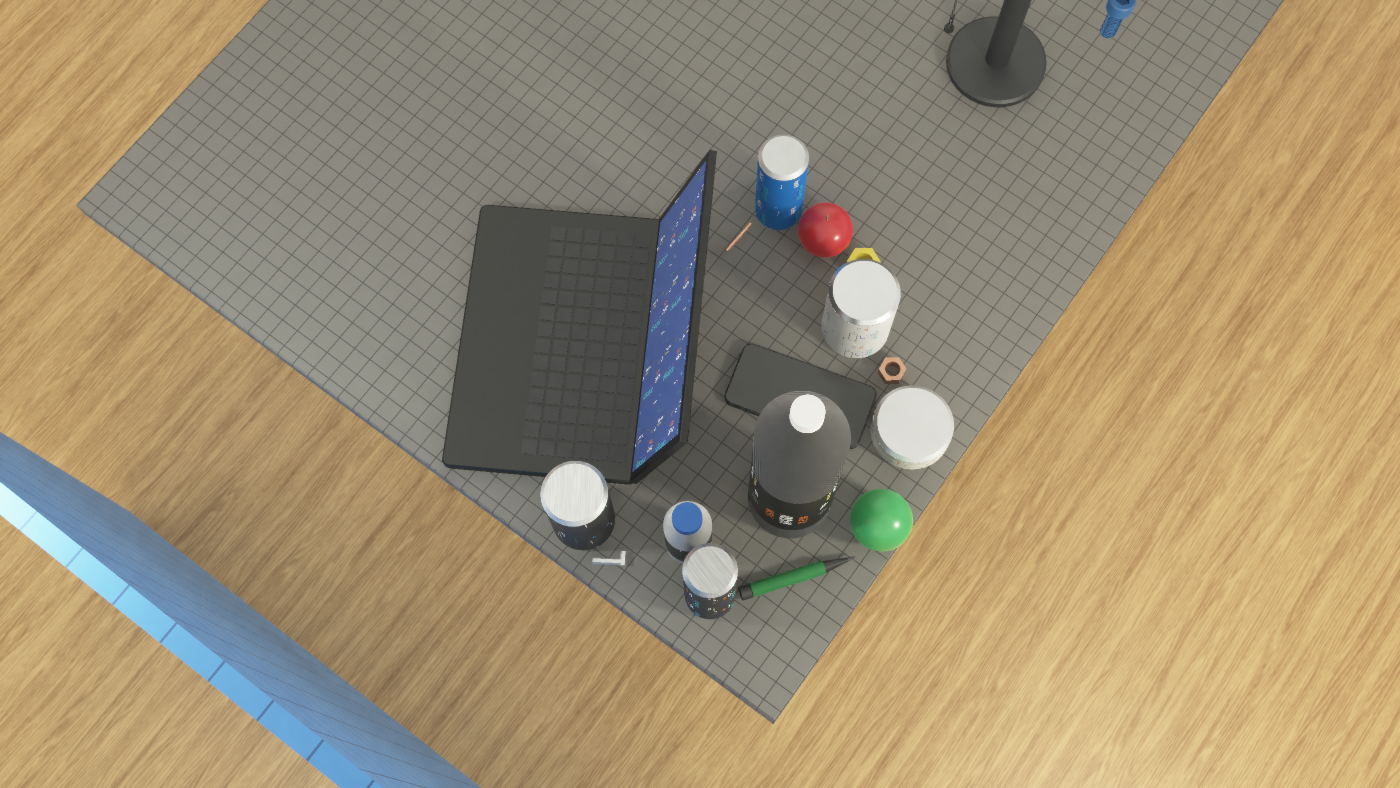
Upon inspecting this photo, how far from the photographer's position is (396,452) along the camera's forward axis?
2.268 m

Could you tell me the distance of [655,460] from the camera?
147.1cm

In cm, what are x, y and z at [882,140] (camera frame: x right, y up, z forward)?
(20.8, 29.0, 169.6)

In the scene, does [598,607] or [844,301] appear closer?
[844,301]

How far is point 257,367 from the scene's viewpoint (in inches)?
90.99

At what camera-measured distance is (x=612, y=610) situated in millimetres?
2192

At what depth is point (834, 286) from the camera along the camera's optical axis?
1.524 metres

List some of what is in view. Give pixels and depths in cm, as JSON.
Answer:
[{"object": "can", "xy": [860, 308], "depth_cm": 151.6}]

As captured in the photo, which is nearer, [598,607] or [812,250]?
[812,250]

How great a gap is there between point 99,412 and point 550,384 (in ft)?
3.394

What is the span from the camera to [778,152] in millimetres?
1544

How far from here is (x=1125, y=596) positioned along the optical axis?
86.34 inches

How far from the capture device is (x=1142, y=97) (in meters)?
1.711

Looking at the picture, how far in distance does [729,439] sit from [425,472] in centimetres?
80.8

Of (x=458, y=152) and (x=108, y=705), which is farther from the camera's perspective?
(x=108, y=705)

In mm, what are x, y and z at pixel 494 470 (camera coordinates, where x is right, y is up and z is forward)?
(-217, -81, 1570)

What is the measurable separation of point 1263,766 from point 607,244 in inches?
48.69

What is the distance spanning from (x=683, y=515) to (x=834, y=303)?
271mm
